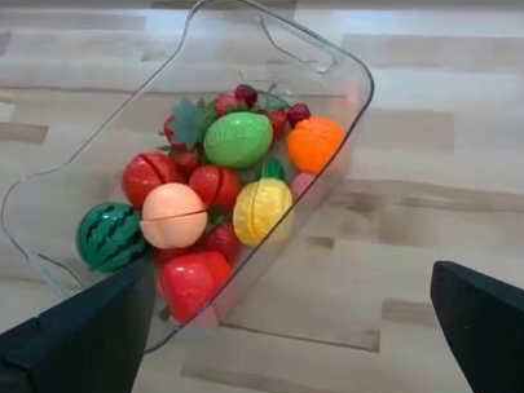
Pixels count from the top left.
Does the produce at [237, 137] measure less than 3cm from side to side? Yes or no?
no
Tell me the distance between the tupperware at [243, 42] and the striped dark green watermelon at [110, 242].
25.7cm
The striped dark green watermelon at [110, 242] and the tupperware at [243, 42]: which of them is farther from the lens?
the tupperware
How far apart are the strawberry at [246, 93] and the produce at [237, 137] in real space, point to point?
7.0cm
